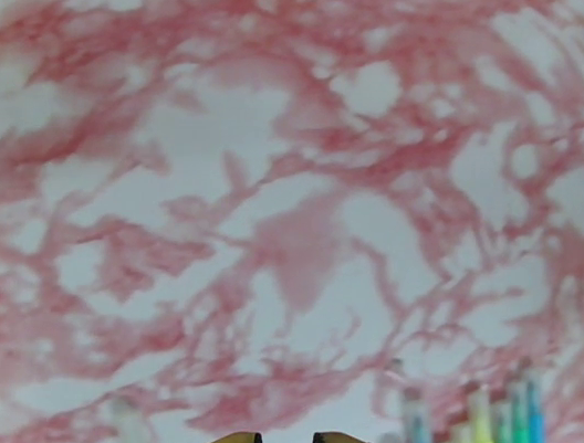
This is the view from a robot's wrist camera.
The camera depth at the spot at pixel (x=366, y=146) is 11 inches.
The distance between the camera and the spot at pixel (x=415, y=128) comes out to 12 inches.
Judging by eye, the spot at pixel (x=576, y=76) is 14 inches from the camera.
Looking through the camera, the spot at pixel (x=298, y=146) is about 11 inches away.
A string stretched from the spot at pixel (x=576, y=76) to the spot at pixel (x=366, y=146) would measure 10 inches.
